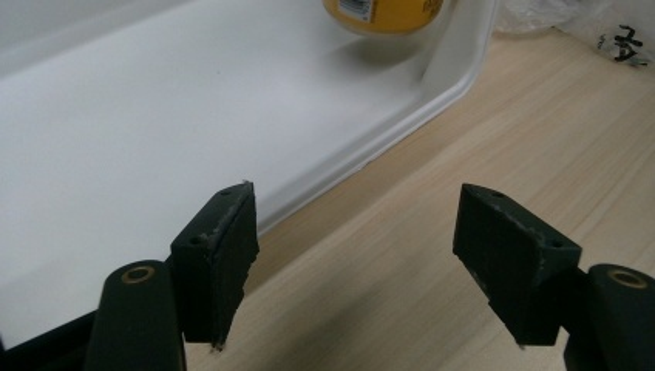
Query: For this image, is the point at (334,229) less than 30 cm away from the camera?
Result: yes
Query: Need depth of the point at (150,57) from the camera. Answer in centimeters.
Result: Roughly 20.6 cm from the viewpoint.
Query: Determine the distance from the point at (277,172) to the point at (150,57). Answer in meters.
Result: About 0.118 m.
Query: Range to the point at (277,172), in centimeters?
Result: It's roughly 16.7 cm from the lens.
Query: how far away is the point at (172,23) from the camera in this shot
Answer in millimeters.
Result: 221 mm or so.
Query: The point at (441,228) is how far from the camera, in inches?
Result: It's 6.0 in away.
